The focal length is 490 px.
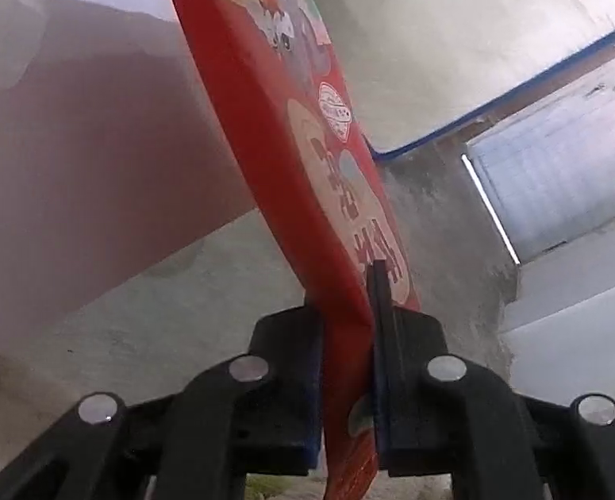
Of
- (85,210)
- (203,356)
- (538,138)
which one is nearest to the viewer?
(85,210)

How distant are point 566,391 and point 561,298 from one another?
0.433m

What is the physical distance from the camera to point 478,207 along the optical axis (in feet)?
8.482

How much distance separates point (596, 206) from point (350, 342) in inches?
119.82

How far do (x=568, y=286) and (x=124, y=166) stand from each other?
2.289 m

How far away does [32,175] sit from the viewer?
0.137m

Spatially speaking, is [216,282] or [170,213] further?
[216,282]

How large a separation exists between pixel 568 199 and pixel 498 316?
1.064 metres

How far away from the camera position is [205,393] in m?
0.078

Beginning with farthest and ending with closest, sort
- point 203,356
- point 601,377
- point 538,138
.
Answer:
point 538,138 > point 601,377 > point 203,356

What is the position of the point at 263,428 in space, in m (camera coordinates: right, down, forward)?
(-0.007, 0.029, 0.075)

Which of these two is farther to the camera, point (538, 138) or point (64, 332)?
point (538, 138)

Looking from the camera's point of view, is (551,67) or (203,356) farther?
(551,67)

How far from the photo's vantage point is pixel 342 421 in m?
0.101

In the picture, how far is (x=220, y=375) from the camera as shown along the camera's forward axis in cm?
8.3

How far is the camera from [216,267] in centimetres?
87.3

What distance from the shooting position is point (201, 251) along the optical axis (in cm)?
86.1

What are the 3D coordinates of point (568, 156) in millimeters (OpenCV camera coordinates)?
(1530, -504, 2554)

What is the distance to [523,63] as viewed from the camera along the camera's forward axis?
1.361 metres

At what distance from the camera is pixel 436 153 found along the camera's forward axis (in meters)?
2.323

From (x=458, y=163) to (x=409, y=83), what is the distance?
120.6cm

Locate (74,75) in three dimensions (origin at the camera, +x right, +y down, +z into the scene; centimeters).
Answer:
(-8.9, -6.2, 16.2)

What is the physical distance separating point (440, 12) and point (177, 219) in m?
1.490
